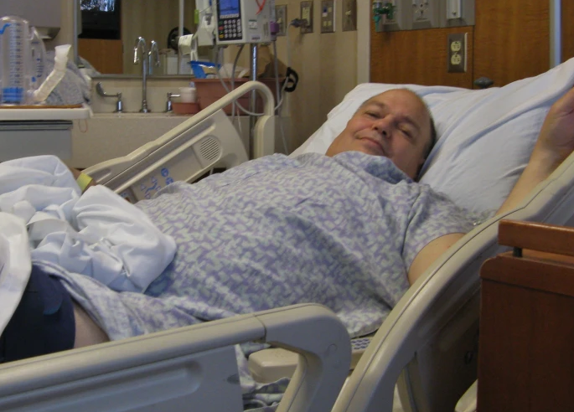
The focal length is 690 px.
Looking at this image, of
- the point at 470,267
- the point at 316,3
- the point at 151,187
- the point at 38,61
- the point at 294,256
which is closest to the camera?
the point at 470,267

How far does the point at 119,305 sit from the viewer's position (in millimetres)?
1139

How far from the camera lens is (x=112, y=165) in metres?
2.06

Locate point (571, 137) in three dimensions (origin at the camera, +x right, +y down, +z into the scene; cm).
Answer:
(60, -14, 145)

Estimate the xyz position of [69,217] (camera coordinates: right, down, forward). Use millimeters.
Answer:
(-428, 22, 1360)

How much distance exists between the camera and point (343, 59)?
3339 mm

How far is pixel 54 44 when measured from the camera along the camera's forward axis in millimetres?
3556

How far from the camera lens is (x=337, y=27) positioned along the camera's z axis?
3343 millimetres

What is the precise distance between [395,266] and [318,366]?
58 centimetres

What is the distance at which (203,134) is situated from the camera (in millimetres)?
2348

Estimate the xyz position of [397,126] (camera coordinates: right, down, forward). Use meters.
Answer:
(0.29, -0.21, 1.84)

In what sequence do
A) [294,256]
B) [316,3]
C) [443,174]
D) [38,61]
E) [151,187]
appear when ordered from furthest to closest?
[316,3], [38,61], [151,187], [443,174], [294,256]

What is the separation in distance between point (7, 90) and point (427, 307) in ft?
5.46

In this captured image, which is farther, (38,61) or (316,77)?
(316,77)

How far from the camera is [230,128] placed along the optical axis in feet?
7.91

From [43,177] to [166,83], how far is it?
8.11 ft

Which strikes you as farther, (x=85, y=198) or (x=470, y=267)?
(x=85, y=198)

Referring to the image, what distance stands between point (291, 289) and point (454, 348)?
1.11 ft

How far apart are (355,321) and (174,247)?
38cm

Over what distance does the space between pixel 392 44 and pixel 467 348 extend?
77.8 inches

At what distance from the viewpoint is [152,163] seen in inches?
86.3

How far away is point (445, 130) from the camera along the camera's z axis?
2004 mm

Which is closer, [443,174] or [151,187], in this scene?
[443,174]
